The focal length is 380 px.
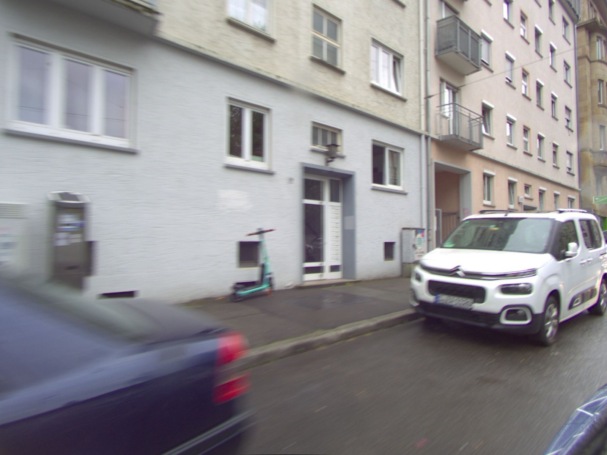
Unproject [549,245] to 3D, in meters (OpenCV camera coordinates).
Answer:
(3.35, 0.23, 5.31)

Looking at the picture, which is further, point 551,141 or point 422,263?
point 551,141

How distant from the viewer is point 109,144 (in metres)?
5.69

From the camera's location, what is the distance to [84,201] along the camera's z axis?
541 centimetres

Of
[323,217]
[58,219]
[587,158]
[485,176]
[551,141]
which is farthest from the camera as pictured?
[587,158]

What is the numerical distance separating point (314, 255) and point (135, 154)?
6044mm

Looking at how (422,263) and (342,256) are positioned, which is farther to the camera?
(342,256)

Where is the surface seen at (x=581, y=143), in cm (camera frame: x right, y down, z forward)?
(1808, -526, 2535)

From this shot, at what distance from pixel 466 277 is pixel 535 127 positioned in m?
17.8

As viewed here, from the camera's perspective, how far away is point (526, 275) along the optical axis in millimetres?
4793

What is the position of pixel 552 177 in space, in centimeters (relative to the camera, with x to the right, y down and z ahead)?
(1320, -257, 2057)

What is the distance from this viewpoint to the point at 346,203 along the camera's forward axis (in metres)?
9.60

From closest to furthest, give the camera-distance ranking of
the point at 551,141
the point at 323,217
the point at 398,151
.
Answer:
1. the point at 323,217
2. the point at 398,151
3. the point at 551,141

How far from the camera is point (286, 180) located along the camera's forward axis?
8074 millimetres

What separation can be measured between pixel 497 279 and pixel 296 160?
4.77 m

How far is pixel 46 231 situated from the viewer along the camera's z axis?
4.96m

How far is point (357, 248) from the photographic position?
968cm

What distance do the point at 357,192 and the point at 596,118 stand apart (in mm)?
28128

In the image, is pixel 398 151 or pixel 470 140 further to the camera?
pixel 470 140

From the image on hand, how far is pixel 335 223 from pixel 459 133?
729 centimetres

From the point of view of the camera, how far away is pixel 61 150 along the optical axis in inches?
204

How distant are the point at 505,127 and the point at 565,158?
29.7 feet

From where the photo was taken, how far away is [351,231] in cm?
950
